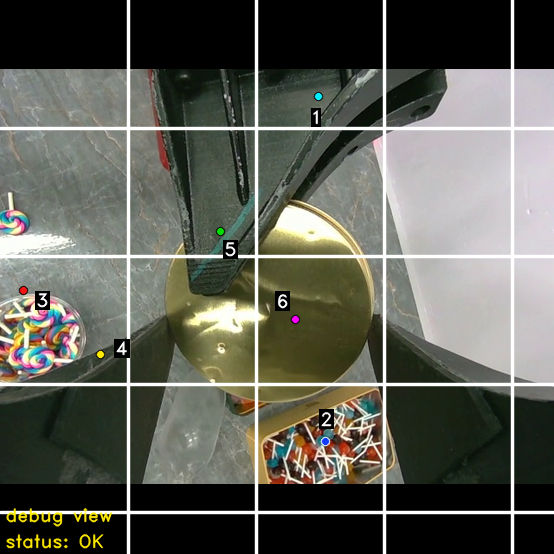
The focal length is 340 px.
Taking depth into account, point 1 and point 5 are 5.5 centimeters apart.
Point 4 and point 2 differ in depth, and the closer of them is point 4.
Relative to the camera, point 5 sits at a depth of 11.6 centimeters.
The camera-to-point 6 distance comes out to 12.5 centimeters.
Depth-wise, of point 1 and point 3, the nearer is point 1.
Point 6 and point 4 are 6.5 centimeters apart.
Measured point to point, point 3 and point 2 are 40.1 centimeters apart.
